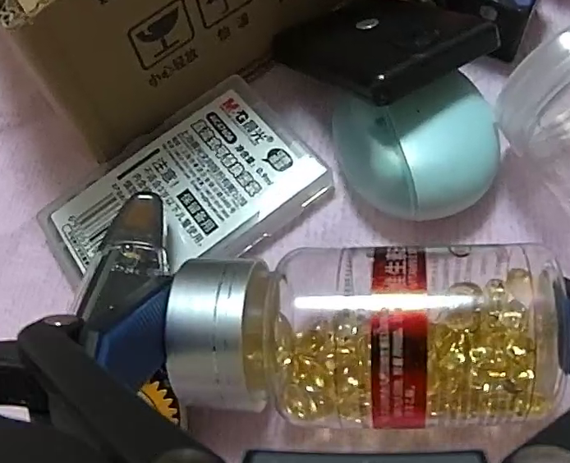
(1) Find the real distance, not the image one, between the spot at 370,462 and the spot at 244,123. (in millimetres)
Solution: Best guess: 150 millimetres.
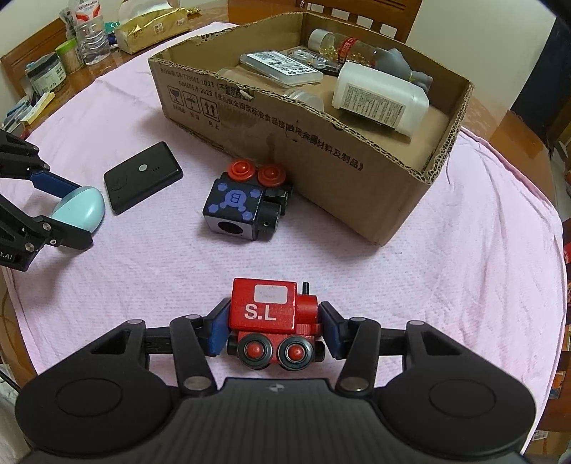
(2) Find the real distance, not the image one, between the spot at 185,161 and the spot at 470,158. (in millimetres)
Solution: Best guess: 309 millimetres.
